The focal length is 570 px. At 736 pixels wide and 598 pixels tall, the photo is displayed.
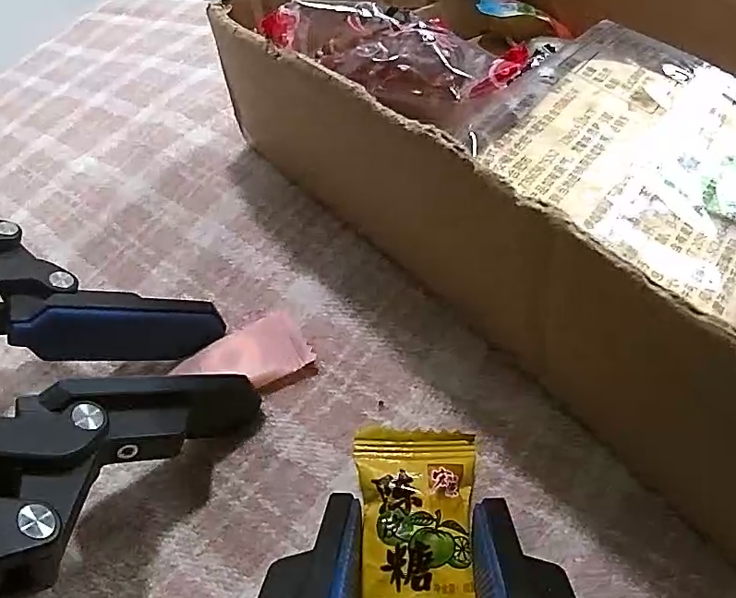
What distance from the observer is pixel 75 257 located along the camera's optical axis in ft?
0.64

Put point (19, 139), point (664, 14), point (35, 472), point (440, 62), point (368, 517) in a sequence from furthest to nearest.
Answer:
1. point (19, 139)
2. point (664, 14)
3. point (440, 62)
4. point (368, 517)
5. point (35, 472)

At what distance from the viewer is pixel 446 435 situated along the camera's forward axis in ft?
0.41

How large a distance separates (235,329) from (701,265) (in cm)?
12.5

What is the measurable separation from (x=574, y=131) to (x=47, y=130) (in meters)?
0.26

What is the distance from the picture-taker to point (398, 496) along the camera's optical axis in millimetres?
118

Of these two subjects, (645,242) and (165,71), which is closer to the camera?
(645,242)

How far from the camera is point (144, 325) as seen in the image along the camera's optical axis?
0.467ft

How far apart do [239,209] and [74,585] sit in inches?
5.19

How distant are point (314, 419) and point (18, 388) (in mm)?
101

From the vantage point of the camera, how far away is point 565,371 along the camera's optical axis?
12.2 cm

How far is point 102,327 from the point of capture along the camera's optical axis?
134mm

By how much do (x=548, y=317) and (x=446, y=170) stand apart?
1.44 inches

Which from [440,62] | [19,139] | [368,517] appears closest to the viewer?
[368,517]

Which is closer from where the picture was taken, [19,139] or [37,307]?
[37,307]

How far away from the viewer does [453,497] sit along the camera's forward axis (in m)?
0.12

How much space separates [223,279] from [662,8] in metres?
0.21

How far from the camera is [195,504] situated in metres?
0.13

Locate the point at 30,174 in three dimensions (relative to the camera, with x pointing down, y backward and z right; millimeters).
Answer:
(-64, -237, -164)

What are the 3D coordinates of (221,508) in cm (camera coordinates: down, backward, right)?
(5.0, -12.9, -3.7)

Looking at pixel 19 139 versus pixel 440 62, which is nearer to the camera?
pixel 440 62

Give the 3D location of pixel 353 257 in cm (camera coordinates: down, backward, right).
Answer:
(-1.3, -17.5, -0.5)

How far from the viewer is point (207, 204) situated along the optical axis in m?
0.20
